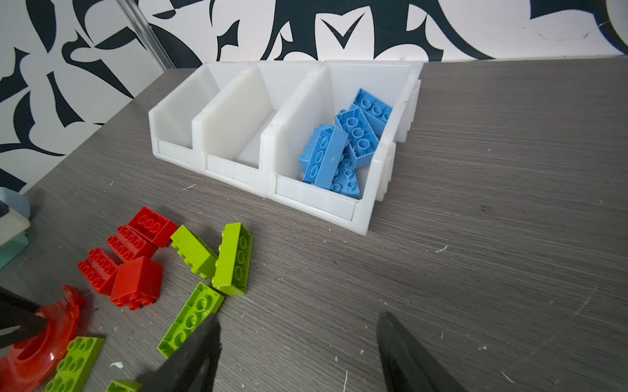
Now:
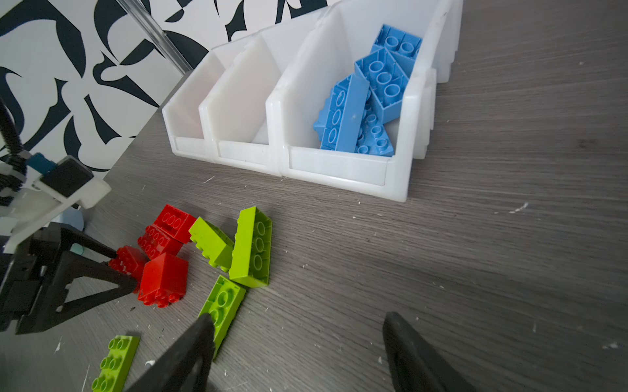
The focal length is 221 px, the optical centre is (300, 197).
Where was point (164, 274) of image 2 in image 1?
[141, 277]
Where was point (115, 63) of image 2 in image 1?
[89, 44]
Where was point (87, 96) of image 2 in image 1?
[51, 73]
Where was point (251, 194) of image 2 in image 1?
[233, 208]
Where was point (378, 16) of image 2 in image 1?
[358, 80]
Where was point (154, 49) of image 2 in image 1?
[135, 39]
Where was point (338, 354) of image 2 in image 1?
[303, 354]
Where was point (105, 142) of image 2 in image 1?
[64, 125]
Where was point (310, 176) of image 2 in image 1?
[292, 203]
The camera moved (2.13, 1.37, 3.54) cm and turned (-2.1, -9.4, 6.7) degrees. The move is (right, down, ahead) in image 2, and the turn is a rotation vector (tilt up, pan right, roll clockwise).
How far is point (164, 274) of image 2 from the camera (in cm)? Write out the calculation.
Match in image 1: (141, 277)
Lens distortion: small
Without the rotation = (141, 277) rotated by (2.1, 9.4, -6.7) degrees = (201, 275)
Disparity in x = 201 - 164 = 37 px
Pixels from centre = 201 - 300 = -99 px
Depth = (focal length * move right - pixels from centre * move ahead) / disparity = (221 * 2.13 - (-99) * 3.54) / 37 = (470.73 - (-350.46)) / 37 = 821.19 / 37 = 22.2 cm
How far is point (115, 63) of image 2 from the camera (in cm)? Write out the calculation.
Match in image 1: (89, 44)
Lens distortion: small, but non-square pixels can throw off triangulation
Estimated depth ≈ 60.5 cm
